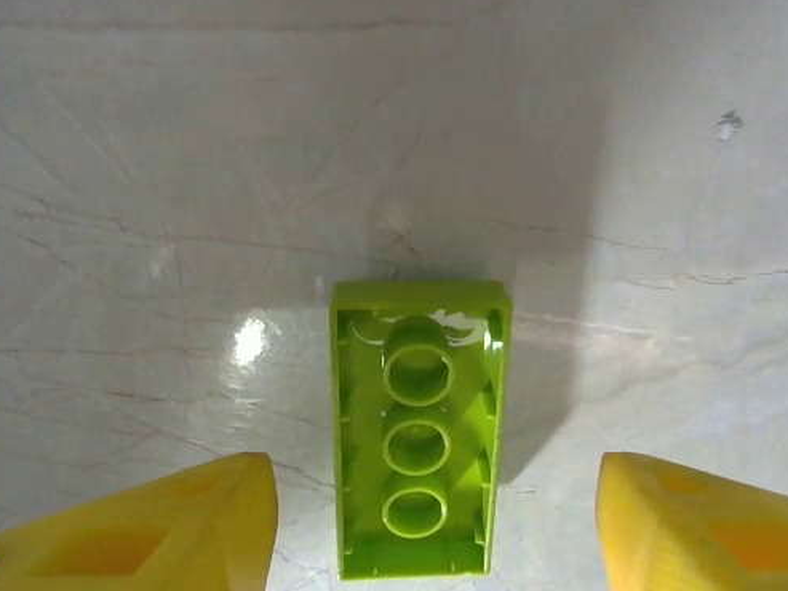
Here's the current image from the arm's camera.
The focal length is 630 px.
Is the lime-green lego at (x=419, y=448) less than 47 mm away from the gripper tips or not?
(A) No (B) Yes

B

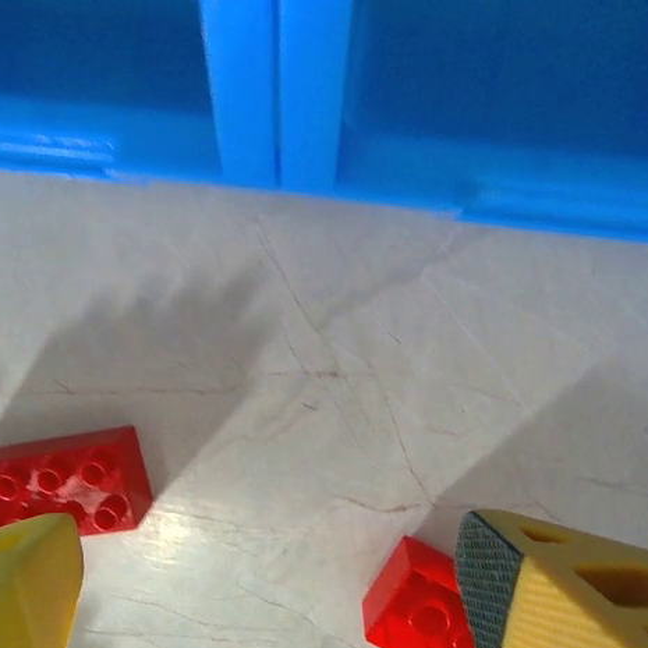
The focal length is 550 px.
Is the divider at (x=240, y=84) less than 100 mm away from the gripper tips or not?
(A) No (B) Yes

B

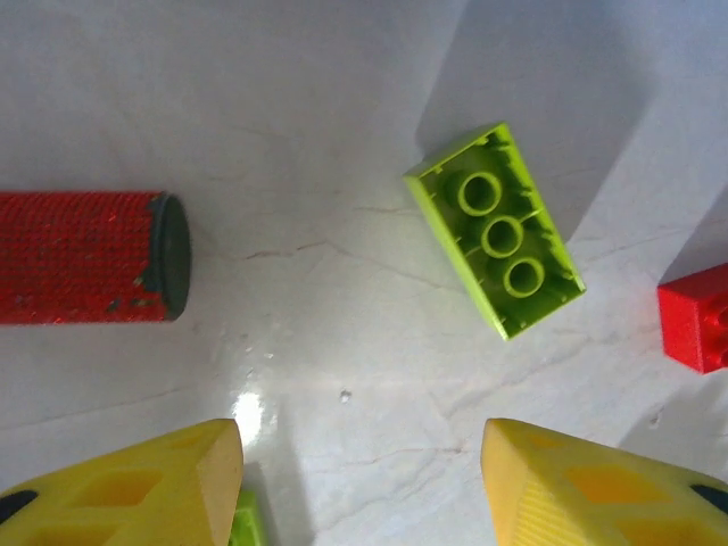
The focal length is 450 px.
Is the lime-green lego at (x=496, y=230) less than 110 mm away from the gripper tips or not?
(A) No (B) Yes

B

